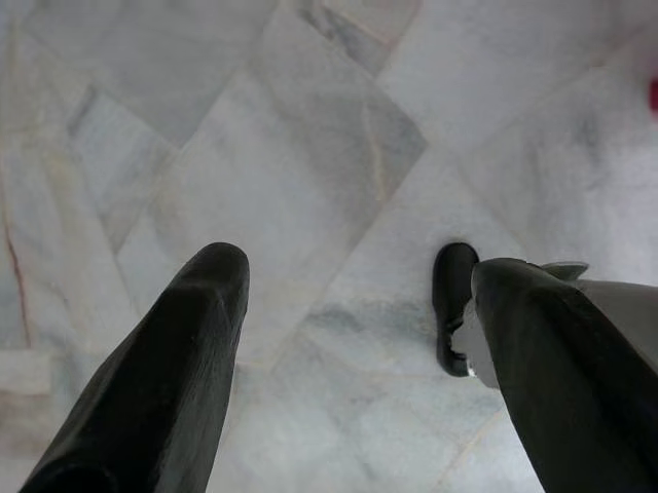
> Checking: how far is the spot at x=283, y=320 from my camera right now in cm?
66.4
> What distance is the spot at x=124, y=300 from the camera at in cm?
70.9
> The spot at x=395, y=300 is how far from the camera in cm?
63.7
